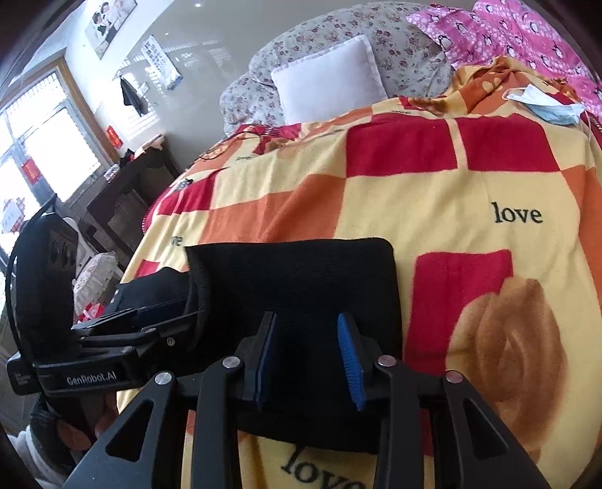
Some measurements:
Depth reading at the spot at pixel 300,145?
I'd estimate 28.0 centimetres.
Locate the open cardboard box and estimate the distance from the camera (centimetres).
This photo doesn't show any open cardboard box.
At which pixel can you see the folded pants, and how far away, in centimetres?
301,278, 14.7 centimetres
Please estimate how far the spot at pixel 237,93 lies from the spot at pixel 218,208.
Looks like 87.4 centimetres.
